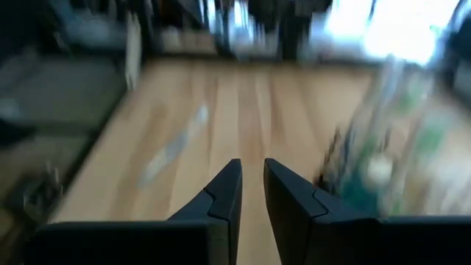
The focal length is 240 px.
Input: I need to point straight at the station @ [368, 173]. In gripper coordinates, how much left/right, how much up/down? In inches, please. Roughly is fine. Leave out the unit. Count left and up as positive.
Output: (-5, -3)
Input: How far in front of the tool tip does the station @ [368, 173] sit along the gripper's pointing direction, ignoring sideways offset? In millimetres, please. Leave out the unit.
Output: 110
